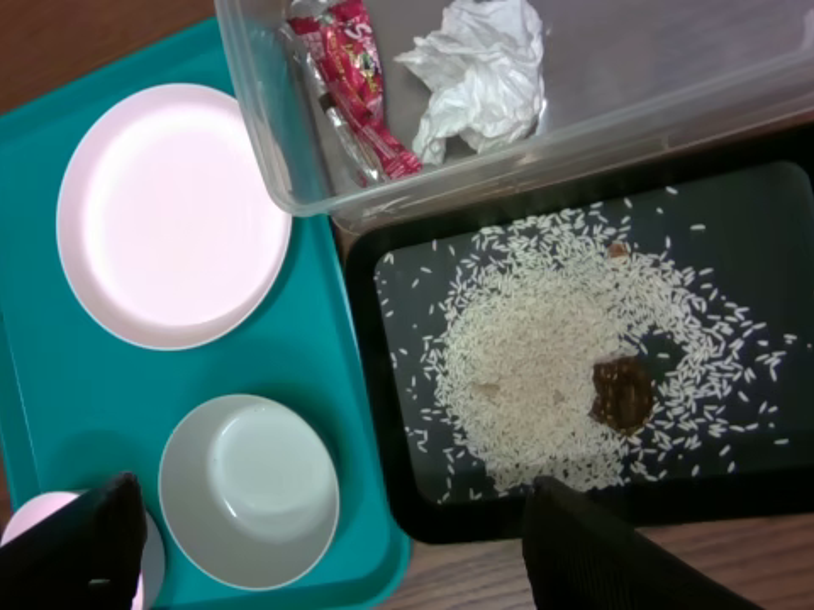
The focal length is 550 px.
The off-center distance of the tissue at column 477, row 60 from the gripper centerline is 0.078 m to the right.
The off-center distance of the teal tray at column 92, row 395 from the gripper centerline is 0.187 m to the left.
The in-plane displacement between the gripper axis and the red wrapper amounts to 0.002 m to the right and 0.082 m up.
The gripper's remaining advance to be level with the teal tray is 0.283 m.
According to the wrist camera, the tissue at column 477, row 60 sits relative to the claw's center line at 0.067 m up.
Projected onto the approach axis, the distance from the fingertips to the red wrapper comes to 0.317 m.
